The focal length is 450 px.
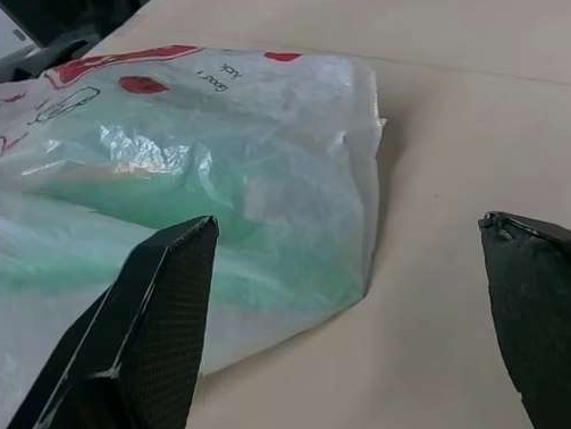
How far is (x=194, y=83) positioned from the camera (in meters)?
0.21

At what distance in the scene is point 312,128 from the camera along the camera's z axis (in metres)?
0.18

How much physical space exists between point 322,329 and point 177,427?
120 mm

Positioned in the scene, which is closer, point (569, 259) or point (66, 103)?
point (569, 259)

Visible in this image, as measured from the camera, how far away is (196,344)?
87 mm

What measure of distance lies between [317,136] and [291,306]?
0.07 meters

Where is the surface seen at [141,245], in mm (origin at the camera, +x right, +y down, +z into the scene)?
(-25, 5, 79)

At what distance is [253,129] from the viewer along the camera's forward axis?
17.4cm

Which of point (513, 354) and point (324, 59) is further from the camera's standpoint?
point (324, 59)

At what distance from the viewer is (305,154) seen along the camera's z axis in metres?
0.18

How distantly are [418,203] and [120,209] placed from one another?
13.0 cm

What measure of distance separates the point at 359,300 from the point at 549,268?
0.12 metres

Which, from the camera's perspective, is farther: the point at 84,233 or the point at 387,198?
the point at 387,198

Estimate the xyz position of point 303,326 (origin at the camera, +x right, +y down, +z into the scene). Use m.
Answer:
(0.007, 0.044, 0.179)

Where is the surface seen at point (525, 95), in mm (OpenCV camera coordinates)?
(122, -60, 219)

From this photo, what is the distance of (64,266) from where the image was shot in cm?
14.7

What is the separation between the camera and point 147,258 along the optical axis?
7.5 cm

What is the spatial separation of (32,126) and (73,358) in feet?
0.49

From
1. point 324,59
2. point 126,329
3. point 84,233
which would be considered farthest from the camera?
point 324,59

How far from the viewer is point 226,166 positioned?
0.16m

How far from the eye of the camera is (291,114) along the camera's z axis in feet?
0.62

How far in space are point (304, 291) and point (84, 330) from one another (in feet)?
0.38

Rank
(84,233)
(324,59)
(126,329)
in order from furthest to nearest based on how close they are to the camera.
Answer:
1. (324,59)
2. (84,233)
3. (126,329)
